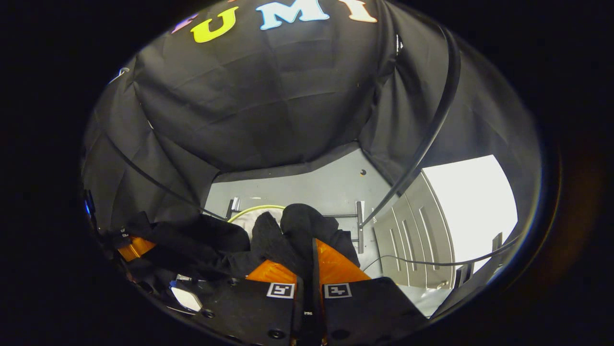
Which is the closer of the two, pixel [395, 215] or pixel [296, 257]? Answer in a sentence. Between pixel [296, 257] and pixel [395, 215], the nearer to the camera turns out to be pixel [296, 257].
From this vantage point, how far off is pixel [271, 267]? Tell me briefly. The scene depth at pixel [271, 267] is 8.7cm.
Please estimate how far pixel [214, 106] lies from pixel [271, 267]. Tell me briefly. Pixel [214, 106] and pixel [271, 267] sit about 80.2cm from each other.
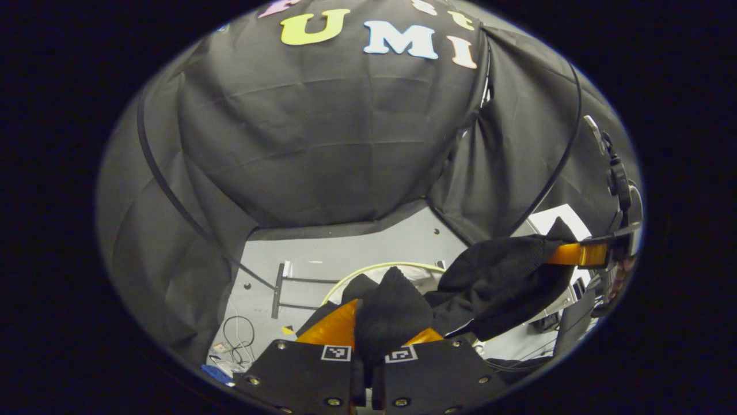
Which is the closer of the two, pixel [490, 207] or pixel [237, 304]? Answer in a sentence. Between pixel [237, 304] and pixel [490, 207], the nearer to the camera turns out to be pixel [237, 304].
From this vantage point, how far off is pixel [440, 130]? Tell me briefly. The scene depth at pixel [440, 130] is 87.3cm.
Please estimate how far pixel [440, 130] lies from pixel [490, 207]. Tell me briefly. Pixel [440, 130] and pixel [490, 207] sit about 57.6cm from each other.
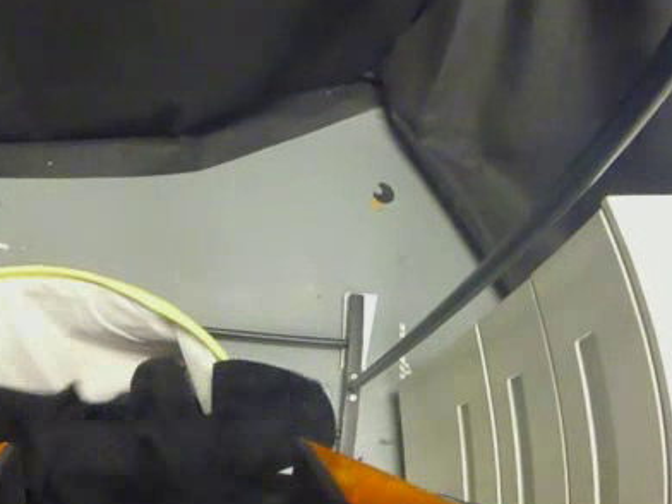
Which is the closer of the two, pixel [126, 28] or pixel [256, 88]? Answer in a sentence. Between pixel [256, 88] and pixel [126, 28], the nearer to the camera turns out to be pixel [126, 28].
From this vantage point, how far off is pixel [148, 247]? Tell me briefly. The scene depth at pixel [148, 247] is 77.5cm.
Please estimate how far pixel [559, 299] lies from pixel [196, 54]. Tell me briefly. Pixel [559, 299] and pixel [196, 54] sit about 63.2cm from each other.
